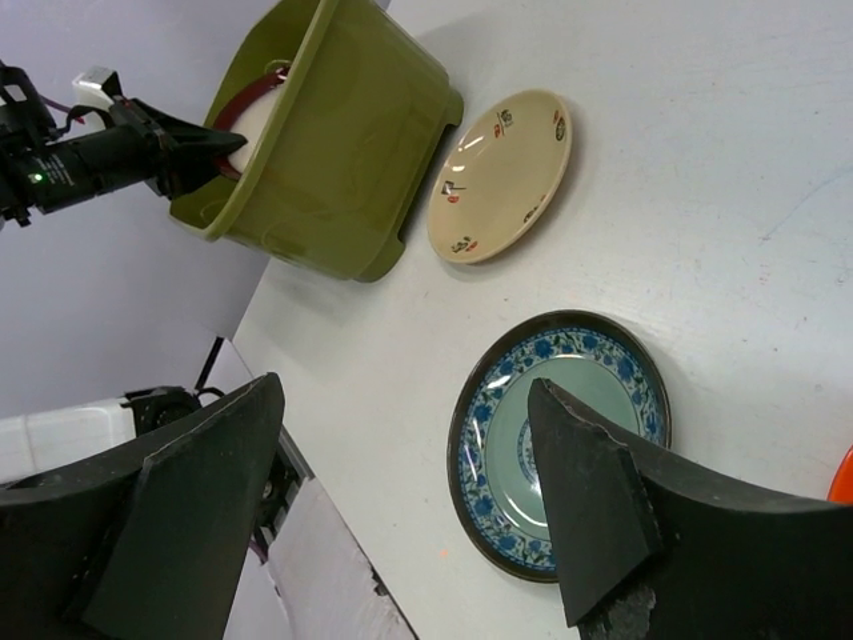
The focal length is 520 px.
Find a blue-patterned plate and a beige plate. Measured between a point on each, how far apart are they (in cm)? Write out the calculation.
Blue-patterned plate: at (509, 443), depth ≈ 32.7 cm
Beige plate: at (500, 175), depth ≈ 43.3 cm
Gap across the image ≈ 19.9 cm
Depth gap = 43.3 - 32.7 = 10.6 cm
Total distance = √(gap across the image² + depth gap²) = √(19.9² + 10.6²) = 22.5 cm
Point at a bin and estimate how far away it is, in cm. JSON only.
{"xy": [335, 148], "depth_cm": 43.9}
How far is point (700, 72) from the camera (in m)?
0.315
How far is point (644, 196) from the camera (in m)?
0.317
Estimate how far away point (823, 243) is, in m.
0.232
